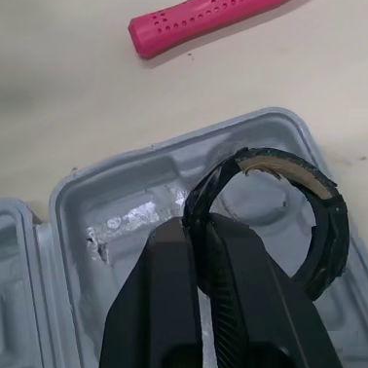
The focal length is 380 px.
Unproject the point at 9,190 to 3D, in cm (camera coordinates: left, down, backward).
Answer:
(10.2, 0.4, -21.7)

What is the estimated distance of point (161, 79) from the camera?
0.770 feet

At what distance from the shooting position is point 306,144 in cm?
17.7

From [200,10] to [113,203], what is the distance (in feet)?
0.40

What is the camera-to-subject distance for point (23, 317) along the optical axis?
17.0 cm

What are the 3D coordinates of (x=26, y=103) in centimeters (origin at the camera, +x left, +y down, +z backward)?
(10.2, -5.2, -24.1)

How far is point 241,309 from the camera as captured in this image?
6.3 centimetres

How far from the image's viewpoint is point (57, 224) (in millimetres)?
174

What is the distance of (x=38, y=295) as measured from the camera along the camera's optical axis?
0.17 meters

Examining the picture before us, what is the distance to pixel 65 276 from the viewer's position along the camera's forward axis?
0.554 feet

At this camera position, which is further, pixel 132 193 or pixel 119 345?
pixel 132 193

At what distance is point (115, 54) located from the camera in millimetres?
247

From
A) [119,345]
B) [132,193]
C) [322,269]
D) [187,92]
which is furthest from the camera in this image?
[187,92]

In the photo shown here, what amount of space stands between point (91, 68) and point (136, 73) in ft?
0.10

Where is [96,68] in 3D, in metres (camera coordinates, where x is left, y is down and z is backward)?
(0.056, -0.074, -0.244)

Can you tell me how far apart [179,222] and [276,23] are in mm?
194

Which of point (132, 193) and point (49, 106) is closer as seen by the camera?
point (132, 193)

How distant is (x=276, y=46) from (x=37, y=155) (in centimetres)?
15.8

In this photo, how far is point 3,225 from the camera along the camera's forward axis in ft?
0.59

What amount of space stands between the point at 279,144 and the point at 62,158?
0.12m

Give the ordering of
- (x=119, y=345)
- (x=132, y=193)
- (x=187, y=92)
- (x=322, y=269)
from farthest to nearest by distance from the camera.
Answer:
1. (x=187, y=92)
2. (x=132, y=193)
3. (x=322, y=269)
4. (x=119, y=345)

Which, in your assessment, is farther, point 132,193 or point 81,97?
point 81,97
